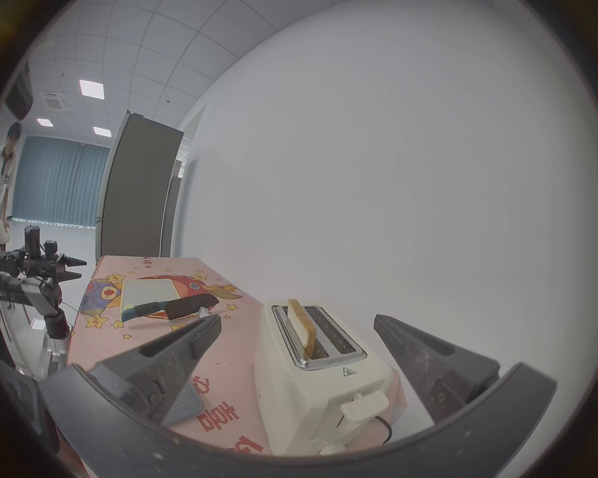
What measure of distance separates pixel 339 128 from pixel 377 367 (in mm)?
584

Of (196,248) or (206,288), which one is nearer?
(206,288)

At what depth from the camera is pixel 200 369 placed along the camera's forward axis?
22.8 cm

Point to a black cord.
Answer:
(390, 431)

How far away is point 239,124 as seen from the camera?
0.81 meters

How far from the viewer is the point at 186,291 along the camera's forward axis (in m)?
0.52

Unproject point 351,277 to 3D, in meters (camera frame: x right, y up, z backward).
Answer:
(0.136, -0.099, -0.402)

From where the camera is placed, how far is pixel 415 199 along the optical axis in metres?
0.32

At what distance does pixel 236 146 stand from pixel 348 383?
1018mm

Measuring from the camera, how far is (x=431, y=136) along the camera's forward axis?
29.2 centimetres

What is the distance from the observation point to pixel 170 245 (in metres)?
1.43

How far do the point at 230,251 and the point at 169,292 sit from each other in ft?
1.06

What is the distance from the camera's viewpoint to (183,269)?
28.25 inches

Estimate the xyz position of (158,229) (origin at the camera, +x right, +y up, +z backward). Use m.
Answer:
(-1.071, 0.075, -0.990)

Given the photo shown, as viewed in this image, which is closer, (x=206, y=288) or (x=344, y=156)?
(x=344, y=156)

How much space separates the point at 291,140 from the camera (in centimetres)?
55.7

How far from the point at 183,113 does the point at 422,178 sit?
12.351ft

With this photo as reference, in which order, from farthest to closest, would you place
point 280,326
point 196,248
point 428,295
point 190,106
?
point 190,106
point 196,248
point 428,295
point 280,326
